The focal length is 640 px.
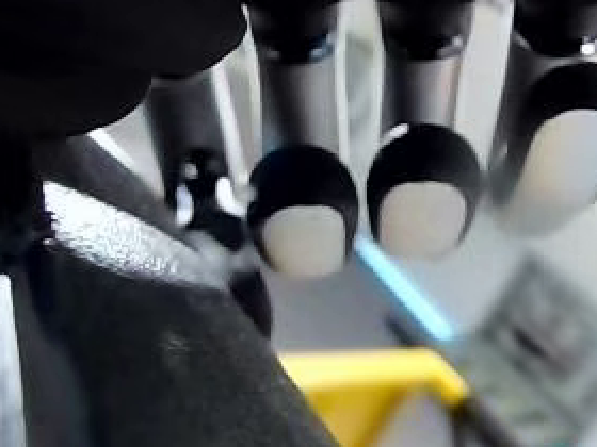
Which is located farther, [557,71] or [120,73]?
[557,71]

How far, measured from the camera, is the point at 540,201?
120mm

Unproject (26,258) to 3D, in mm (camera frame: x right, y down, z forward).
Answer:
(-35, 5, 85)

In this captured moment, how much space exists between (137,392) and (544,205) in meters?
0.083

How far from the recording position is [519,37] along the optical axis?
0.109 meters

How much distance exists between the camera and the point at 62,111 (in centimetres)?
7.4

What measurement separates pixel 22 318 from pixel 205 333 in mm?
24

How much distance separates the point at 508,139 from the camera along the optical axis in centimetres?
11.7

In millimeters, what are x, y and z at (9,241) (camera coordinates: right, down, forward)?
(-37, 3, 86)

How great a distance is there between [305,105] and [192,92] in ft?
0.068

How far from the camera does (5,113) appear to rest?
0.226ft

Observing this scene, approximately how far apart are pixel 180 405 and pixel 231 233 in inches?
2.31

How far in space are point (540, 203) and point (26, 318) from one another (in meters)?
0.089

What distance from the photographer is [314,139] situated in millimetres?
127

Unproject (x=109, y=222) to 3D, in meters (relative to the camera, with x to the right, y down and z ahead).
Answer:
(-0.029, 0.000, 0.104)

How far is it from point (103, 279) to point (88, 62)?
0.105ft

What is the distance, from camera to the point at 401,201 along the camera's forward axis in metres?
0.119

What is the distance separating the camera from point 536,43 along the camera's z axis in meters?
0.107

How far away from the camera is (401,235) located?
0.407 ft
